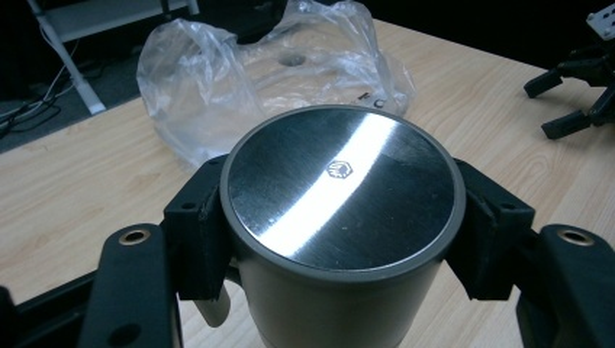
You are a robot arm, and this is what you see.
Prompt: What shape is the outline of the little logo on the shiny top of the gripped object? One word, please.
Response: Hexagon

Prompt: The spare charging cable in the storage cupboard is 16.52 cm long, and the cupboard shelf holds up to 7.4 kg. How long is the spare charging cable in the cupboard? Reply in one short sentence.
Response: The spare charging cable is 16.52 cm long.

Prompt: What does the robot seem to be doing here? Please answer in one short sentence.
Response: The gripper seems to be grasping a round-topped container on the table.

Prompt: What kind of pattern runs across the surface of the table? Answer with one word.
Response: Woodgrain

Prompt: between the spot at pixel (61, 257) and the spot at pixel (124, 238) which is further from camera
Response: The spot at pixel (61, 257)

